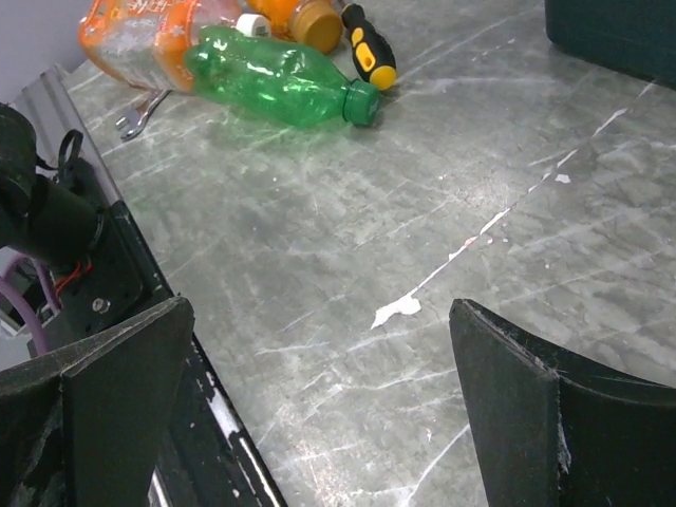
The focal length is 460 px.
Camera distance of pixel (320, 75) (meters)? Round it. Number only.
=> 0.34
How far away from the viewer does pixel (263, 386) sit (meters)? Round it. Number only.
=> 0.30
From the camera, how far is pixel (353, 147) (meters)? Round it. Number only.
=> 0.35
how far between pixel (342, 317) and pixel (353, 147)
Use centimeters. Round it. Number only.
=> 14
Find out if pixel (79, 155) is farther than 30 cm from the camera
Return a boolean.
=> True
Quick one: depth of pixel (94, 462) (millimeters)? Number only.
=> 91
